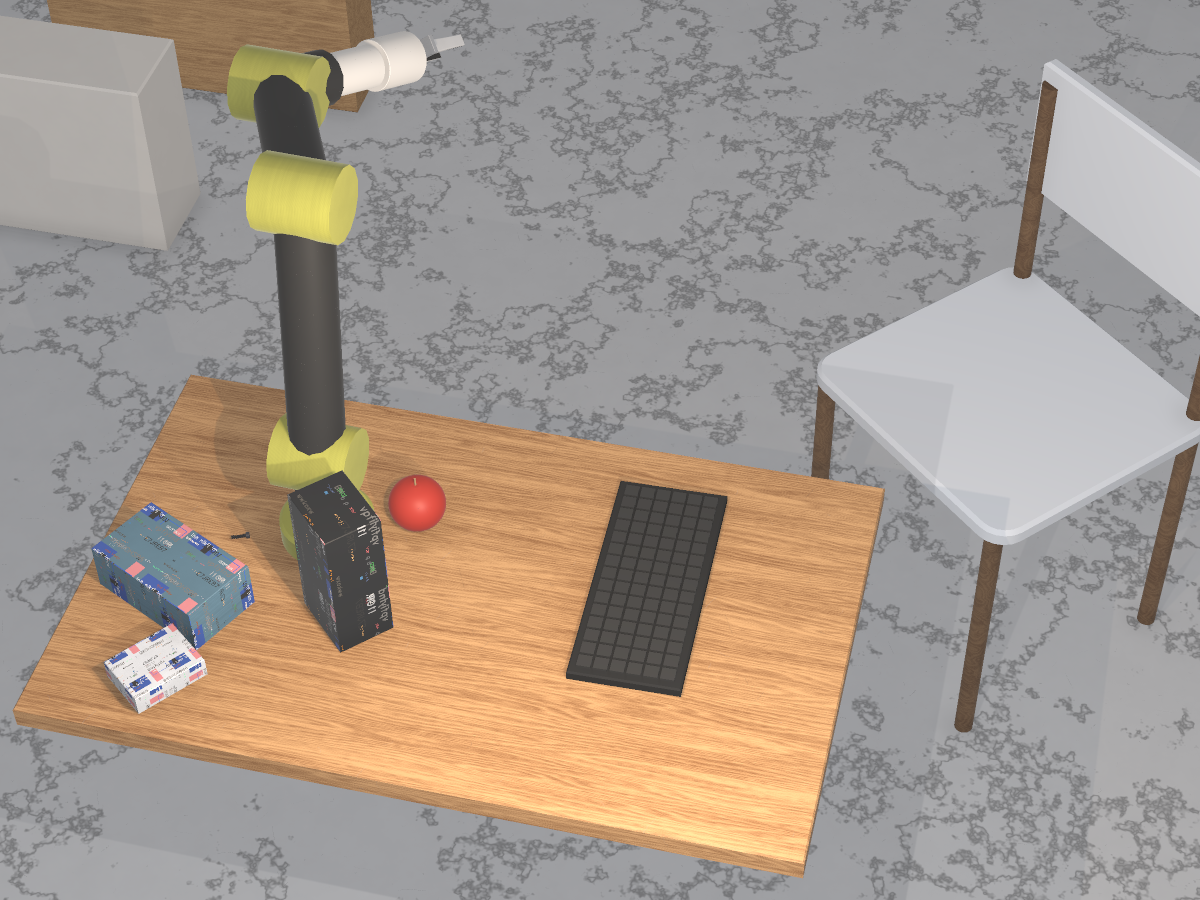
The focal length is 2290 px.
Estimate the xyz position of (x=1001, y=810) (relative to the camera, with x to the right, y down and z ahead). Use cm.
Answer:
(59.8, 53.7, 341.4)

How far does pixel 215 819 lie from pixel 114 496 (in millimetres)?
710

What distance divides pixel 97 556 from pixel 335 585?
1.009ft

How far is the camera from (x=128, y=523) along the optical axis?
2.64 m

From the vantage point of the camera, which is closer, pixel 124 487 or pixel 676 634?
pixel 676 634

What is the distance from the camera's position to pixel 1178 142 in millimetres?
4525

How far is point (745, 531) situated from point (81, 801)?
50.45 inches

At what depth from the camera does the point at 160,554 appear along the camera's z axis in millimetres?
2607

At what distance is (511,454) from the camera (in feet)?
9.18

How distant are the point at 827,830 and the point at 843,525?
2.731 feet

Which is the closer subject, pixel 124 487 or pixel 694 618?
pixel 694 618

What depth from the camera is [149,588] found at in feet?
8.44

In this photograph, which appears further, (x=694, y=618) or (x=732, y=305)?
(x=732, y=305)

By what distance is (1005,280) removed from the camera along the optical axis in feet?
11.66

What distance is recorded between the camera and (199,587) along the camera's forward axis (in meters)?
2.57

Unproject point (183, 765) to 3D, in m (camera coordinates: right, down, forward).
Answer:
(-0.635, 0.481, 3.491)

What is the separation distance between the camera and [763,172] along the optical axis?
14.683 feet

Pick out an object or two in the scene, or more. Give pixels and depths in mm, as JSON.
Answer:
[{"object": "keyboard", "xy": [648, 589], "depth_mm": 2622}]
